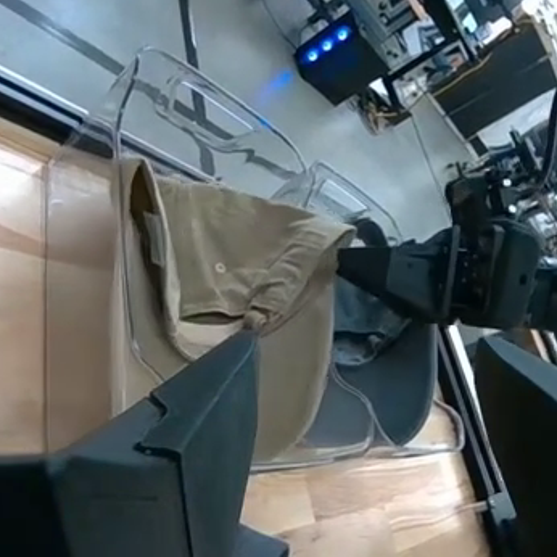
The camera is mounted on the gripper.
Does the tan hat lie on the left-hand or right-hand side of the gripper?

left

Work out how far the tan hat is from the camera's viewpoint. In m, please.

0.408

